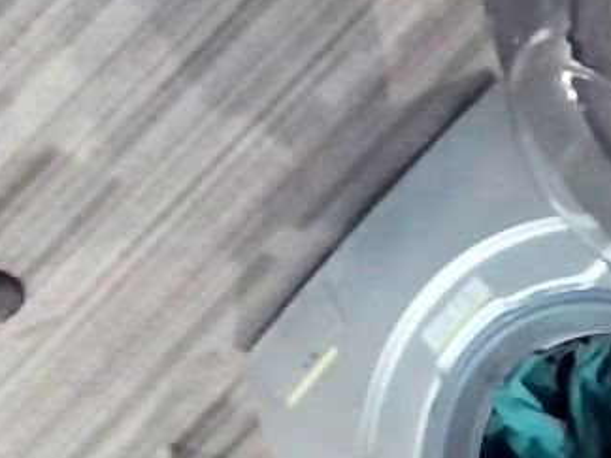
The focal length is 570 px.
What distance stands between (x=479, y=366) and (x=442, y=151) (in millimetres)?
307

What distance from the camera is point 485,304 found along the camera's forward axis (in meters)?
0.608

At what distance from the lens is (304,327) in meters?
0.862

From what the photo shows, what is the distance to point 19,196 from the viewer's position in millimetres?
792

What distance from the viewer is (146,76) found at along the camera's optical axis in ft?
2.417

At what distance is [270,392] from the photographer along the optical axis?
885 millimetres

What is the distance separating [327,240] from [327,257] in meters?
0.028

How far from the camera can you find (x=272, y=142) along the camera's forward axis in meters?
0.794

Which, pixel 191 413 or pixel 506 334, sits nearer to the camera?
pixel 506 334

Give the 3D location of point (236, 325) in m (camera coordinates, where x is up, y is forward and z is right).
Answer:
(-0.138, 0.888, -0.096)

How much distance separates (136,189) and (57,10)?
240 millimetres

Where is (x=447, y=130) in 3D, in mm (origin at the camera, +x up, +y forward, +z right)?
(151, 848, 220)

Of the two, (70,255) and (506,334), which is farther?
(70,255)

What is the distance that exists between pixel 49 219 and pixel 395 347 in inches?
19.01

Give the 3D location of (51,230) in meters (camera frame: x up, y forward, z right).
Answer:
(0.003, 0.824, -0.329)

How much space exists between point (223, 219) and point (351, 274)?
0.645 ft

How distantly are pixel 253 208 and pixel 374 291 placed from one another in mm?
205

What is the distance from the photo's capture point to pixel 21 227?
2.672ft

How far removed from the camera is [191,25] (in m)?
0.718

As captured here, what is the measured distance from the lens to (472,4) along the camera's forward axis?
89.2cm
